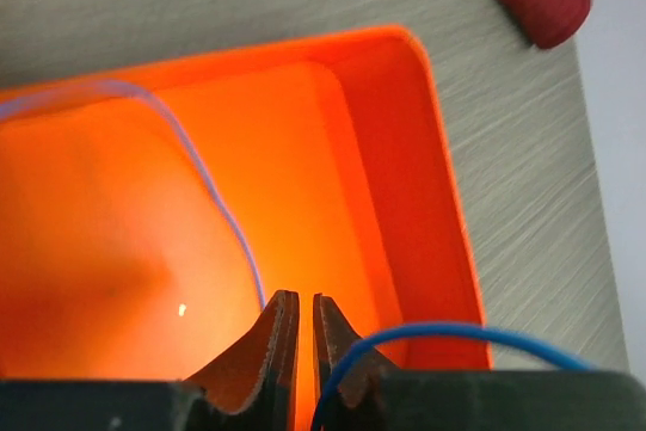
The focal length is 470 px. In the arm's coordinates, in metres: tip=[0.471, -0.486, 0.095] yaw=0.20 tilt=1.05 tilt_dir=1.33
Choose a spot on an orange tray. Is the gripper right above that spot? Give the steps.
Orange tray: pixel (86, 257)
Going straight down, the gripper lands at: (212, 288)
Offset right in the picture ≈ -0.050 m
Offset up in the picture ≈ 0.014 m
Picture right, in the arm's axes = (cos(yaw), sin(yaw)) = (cos(0.20), sin(0.20)) = (0.980, 0.199)
Picture up, in the arm's axes = (-sin(yaw), cos(yaw)) = (-0.199, 0.980)
Move = offset right · picture right + offset up · picture up = -0.050 · (0.980, 0.199) + 0.014 · (-0.199, 0.980) = (-0.052, 0.004) m
Target = tip + move = (0.471, -0.486) + (-0.052, 0.004) = (0.419, -0.482) m
Distance to move = √((-0.052)² + 0.004²) = 0.052 m
Lined up (within 0.02 m)? 0.052 ≥ 0.02, so no
